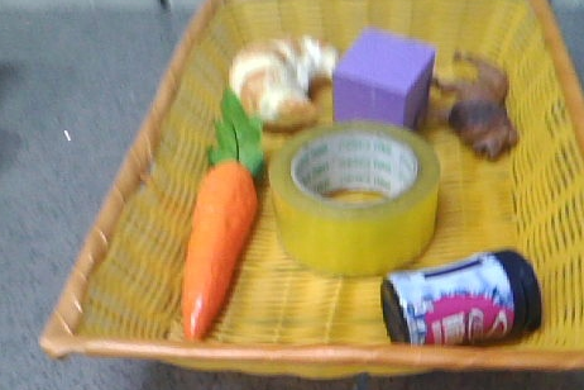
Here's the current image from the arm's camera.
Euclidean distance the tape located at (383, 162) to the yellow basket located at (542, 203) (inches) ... 4
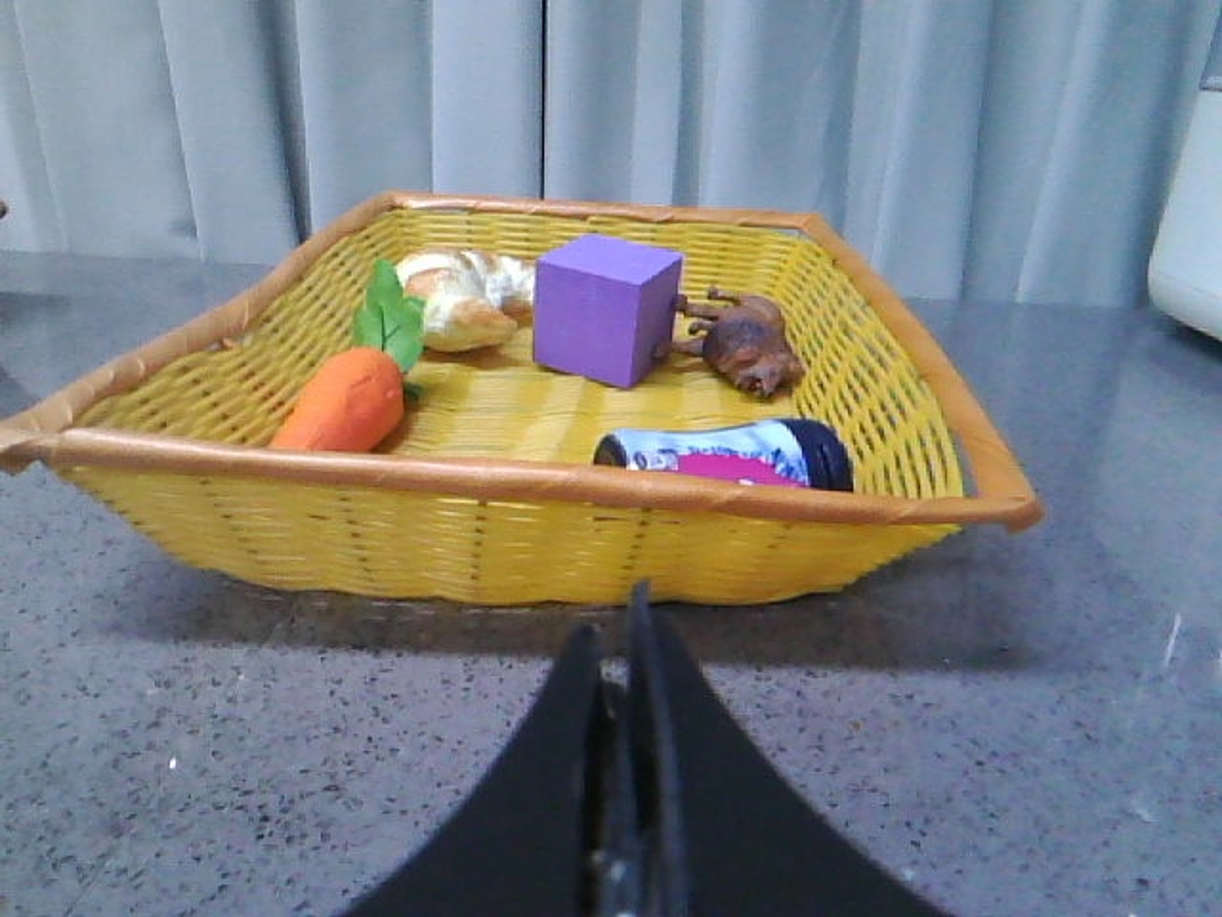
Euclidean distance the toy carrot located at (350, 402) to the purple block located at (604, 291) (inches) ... 6
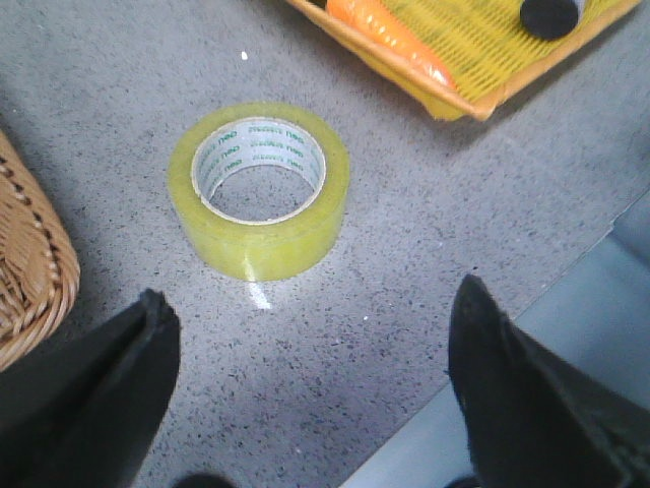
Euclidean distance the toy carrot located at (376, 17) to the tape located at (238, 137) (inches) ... 6
